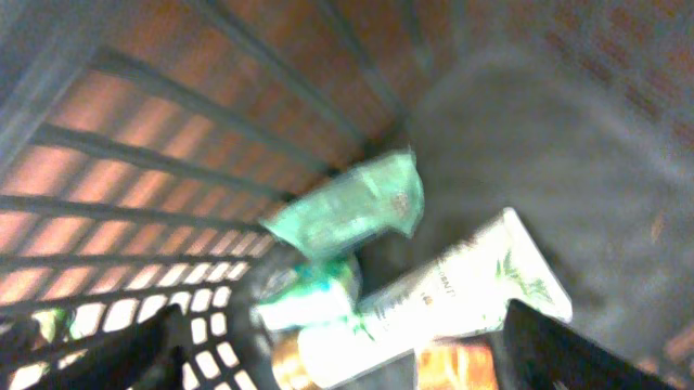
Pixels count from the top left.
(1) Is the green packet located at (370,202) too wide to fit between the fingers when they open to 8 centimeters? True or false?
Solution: False
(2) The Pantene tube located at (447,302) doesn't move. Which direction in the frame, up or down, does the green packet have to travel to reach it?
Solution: Down
